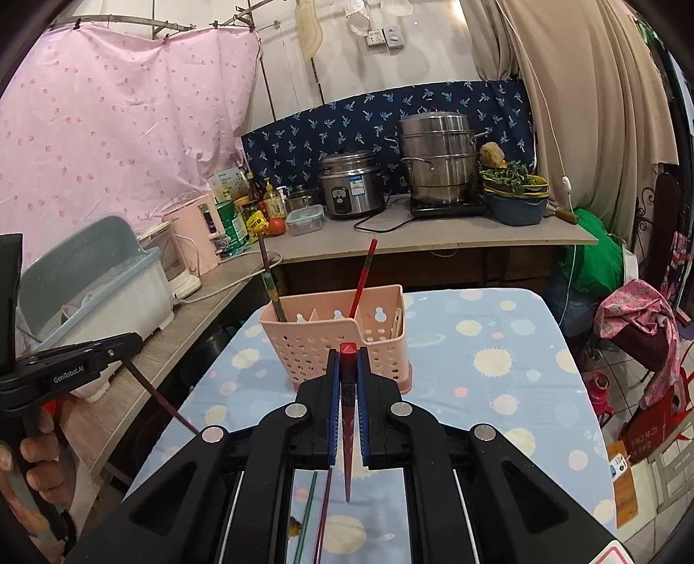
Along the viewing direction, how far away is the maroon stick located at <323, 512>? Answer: Approximately 23.0 cm.
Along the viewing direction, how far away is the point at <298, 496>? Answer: Approximately 25.3 cm.
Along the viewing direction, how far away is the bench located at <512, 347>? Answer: Approximately 37.5 cm.
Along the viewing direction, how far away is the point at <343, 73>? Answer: Approximately 102.1 cm.
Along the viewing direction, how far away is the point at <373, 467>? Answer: Approximately 6.6 cm.
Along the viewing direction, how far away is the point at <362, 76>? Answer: Approximately 101.7 cm.
